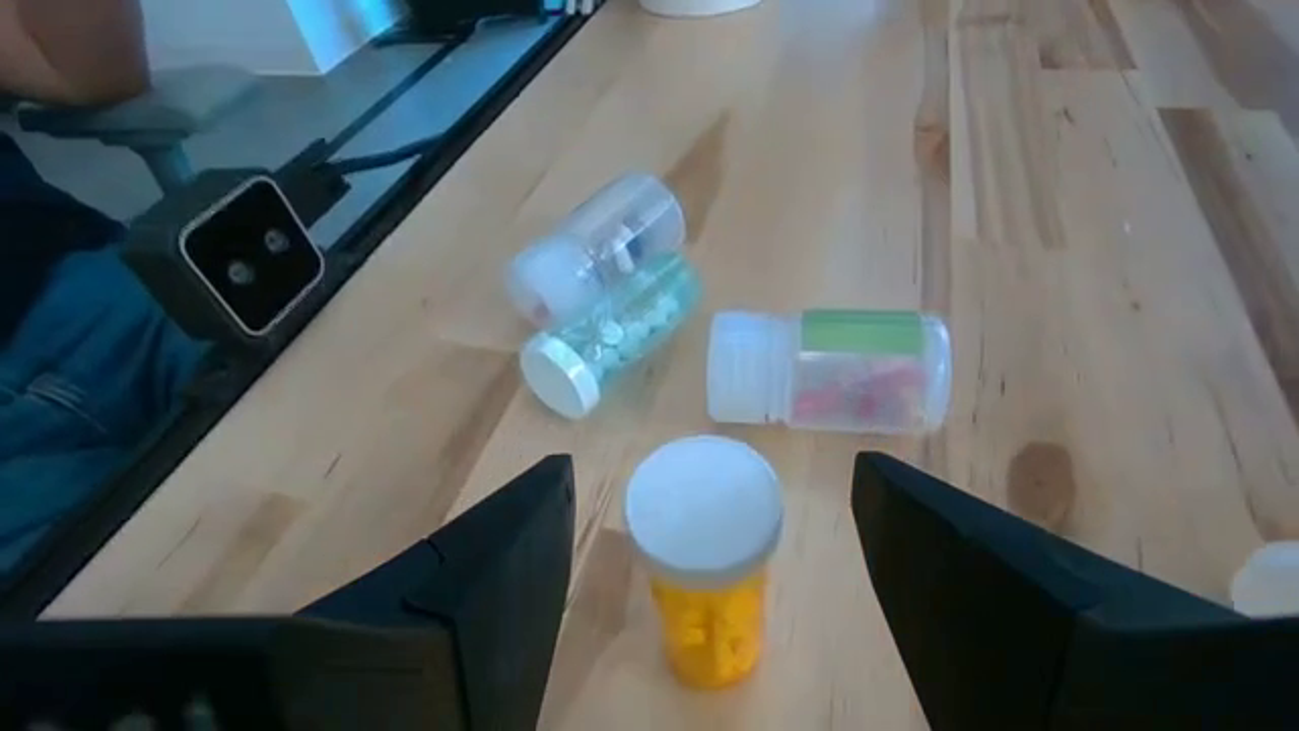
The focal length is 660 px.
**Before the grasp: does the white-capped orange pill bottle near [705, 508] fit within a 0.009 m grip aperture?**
no

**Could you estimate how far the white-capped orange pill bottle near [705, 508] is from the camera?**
0.105 m

